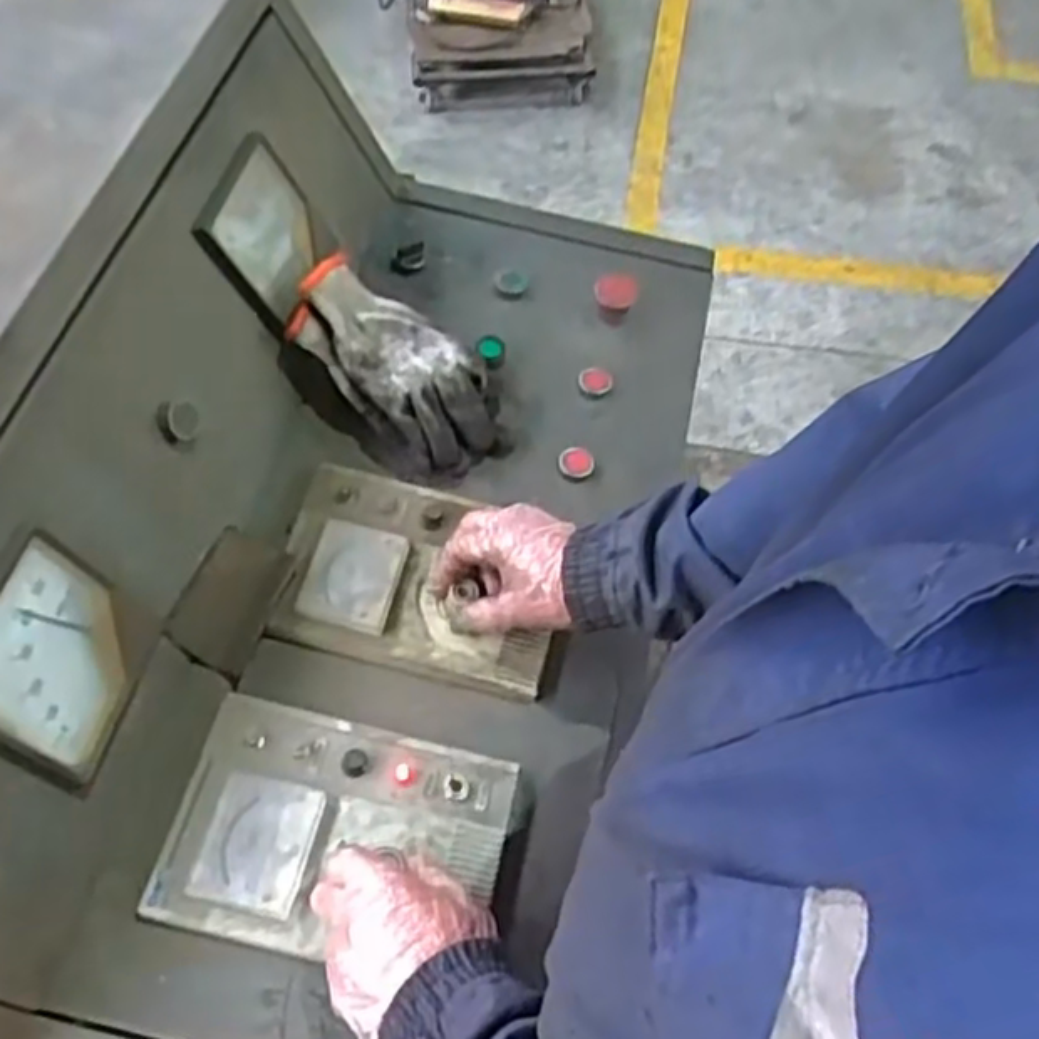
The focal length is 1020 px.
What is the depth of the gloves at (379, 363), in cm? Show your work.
Opposite edges: (308, 271), (489, 452)
True span ≈ 21.9 cm
Span in pixels = √((489 − 308)² + (452 − 271)²) = 256 px
Depth = focal length × true span ÷ span in pixels = 1020 × 21.9 ÷ 256 = 87.3 cm
